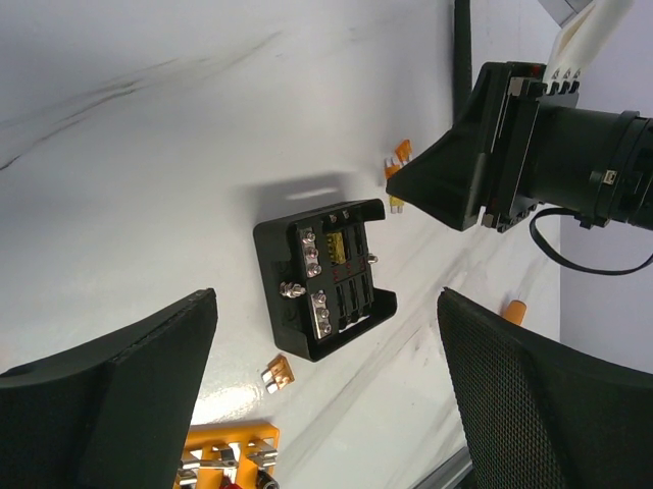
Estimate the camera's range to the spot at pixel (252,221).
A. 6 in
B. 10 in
B
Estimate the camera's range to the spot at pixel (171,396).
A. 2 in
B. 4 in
B
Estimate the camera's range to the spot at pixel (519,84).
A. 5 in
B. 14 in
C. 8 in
C
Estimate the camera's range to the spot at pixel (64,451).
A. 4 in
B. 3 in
B
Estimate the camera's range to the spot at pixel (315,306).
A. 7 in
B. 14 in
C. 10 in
C
